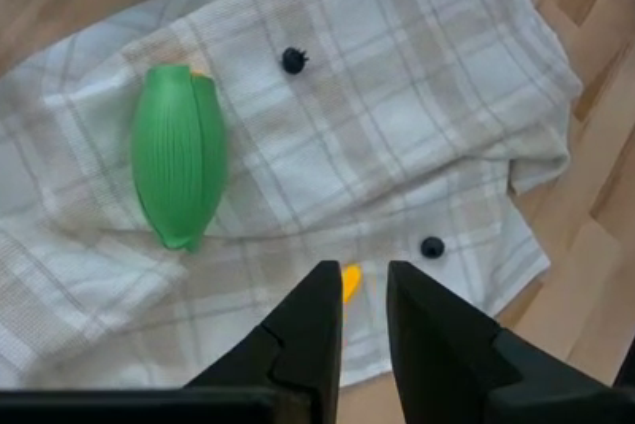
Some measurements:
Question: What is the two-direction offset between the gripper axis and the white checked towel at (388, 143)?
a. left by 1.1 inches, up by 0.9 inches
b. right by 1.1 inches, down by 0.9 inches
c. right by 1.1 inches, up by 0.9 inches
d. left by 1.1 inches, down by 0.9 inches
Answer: b

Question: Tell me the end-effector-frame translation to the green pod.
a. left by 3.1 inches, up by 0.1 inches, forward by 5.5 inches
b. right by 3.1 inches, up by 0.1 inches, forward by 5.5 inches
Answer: a

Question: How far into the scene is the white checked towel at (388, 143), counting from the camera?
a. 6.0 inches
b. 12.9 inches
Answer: b

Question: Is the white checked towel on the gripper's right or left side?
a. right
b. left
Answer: a

